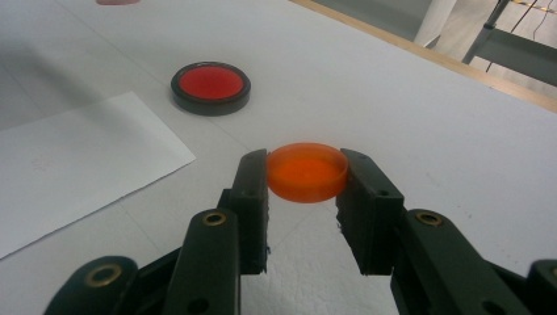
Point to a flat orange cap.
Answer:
(305,172)

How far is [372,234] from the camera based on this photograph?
73 mm

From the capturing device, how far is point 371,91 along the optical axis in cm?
29.9

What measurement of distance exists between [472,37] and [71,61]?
107.88 inches

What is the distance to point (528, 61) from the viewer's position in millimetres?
1265

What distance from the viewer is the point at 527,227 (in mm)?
196

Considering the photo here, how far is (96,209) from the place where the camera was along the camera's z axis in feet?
0.544

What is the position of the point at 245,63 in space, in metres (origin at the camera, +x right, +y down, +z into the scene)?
(-0.035, -0.100, 0.306)

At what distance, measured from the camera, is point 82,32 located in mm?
310

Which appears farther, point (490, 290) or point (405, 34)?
point (405, 34)

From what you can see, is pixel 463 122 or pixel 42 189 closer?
pixel 42 189

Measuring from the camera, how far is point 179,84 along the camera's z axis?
9.56 inches

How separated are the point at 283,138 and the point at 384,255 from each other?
0.533ft

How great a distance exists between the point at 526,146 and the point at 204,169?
0.290m

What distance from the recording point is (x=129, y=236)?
15.7cm

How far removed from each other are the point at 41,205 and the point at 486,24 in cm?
170.9

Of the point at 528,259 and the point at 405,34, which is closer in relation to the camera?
the point at 528,259

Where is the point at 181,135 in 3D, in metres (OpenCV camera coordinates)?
(-0.073, -0.016, 0.218)
